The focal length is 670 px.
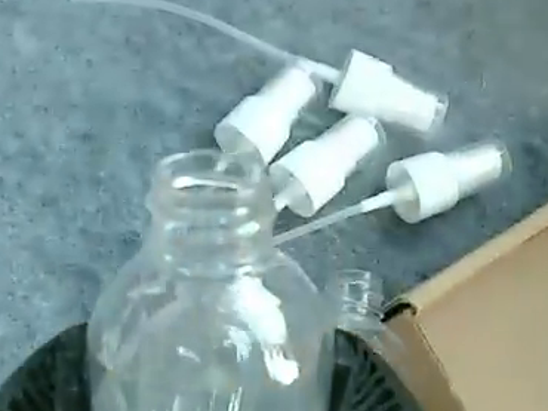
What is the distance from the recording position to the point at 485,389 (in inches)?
9.21

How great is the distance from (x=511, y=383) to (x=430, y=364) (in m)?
0.05

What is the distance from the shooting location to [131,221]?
0.763 ft

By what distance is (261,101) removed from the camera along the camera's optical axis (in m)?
0.24

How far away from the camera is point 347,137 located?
247 mm

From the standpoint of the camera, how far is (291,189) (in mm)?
235

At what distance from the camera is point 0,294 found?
0.21 meters

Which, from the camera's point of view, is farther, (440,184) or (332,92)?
(332,92)

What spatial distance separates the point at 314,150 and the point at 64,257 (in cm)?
9.5

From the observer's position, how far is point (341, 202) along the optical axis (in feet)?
0.82

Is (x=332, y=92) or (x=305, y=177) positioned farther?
(x=332, y=92)

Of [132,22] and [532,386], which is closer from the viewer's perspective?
[532,386]

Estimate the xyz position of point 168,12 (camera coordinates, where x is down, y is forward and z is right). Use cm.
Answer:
(-7.6, 26.5, -4.2)

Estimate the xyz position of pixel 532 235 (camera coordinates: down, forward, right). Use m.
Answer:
(0.009, 0.213, 0.080)

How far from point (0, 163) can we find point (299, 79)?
11.3 centimetres

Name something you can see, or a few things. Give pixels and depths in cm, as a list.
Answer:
- loose tops (323, 156): 23.9 cm

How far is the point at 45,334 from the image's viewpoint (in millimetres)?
214

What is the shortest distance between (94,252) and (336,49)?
0.414ft
